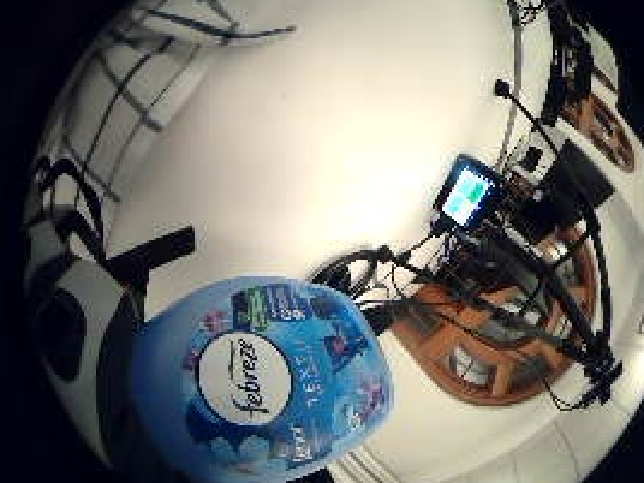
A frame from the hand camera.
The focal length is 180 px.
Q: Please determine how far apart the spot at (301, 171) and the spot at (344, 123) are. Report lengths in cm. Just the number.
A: 6.0
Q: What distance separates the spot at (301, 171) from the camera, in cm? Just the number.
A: 16.0
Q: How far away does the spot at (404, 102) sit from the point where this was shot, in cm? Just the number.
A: 15.3
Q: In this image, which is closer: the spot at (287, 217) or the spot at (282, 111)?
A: spot at (282, 111)
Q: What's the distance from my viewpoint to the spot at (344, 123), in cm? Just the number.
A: 14.7
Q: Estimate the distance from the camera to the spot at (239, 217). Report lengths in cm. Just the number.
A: 15.7
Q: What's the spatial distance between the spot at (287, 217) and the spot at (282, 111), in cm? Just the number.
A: 9.7
